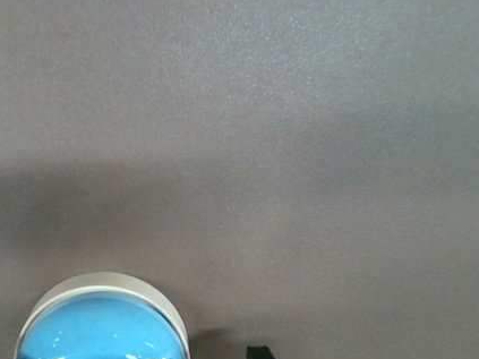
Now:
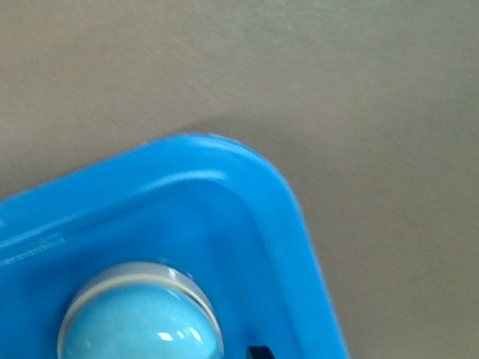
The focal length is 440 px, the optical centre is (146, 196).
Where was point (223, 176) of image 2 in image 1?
out of view
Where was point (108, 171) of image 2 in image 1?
out of view
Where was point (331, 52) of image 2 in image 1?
out of view
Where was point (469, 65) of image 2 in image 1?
out of view
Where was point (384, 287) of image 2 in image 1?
out of view
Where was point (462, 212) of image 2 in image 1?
out of view
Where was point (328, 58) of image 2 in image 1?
out of view
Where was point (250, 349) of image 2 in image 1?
on the gripper
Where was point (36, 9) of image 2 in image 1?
out of view
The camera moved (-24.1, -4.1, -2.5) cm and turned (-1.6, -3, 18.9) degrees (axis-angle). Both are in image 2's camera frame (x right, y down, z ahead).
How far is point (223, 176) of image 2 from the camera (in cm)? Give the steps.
In image 1: out of view, so can't triangulate
Depth ≈ 14.0 cm
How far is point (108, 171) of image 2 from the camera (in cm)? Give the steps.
In image 1: out of view, so can't triangulate
Depth ≈ 14.0 cm
